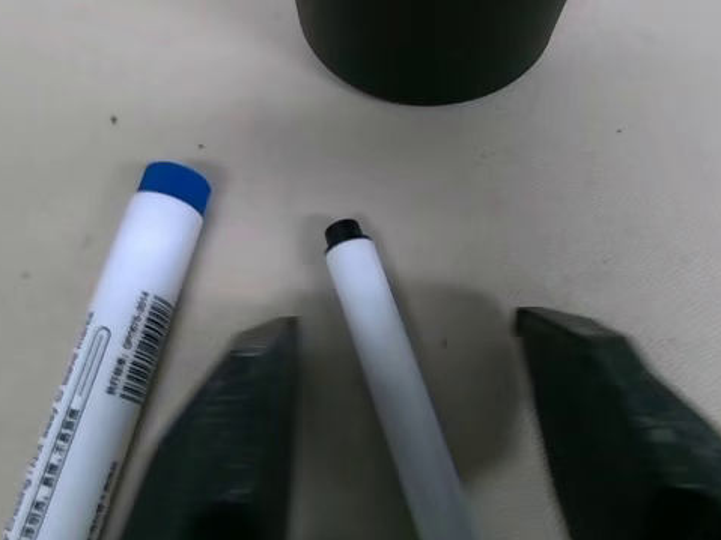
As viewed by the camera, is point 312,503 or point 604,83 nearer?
point 312,503

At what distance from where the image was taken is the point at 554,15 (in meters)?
0.12

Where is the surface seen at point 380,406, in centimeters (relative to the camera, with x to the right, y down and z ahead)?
(0.3, 2.3, 10.1)

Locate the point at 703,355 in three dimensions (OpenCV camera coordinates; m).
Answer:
(0.065, 0.016, 0.112)

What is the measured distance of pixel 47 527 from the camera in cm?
9.0

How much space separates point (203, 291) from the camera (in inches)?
4.62

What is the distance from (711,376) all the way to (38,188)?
0.463 feet

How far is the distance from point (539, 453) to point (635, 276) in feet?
0.14

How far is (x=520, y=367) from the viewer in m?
0.11

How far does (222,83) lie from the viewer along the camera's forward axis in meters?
0.14

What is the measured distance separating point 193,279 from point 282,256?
0.72 inches

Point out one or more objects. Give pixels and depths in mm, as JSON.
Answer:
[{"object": "blue cap", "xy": [176, 185], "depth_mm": 116}]

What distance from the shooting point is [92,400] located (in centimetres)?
9.7

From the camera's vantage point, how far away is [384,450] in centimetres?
10.4

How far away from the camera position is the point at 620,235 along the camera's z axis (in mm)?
122

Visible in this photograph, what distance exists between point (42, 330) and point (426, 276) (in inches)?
2.97
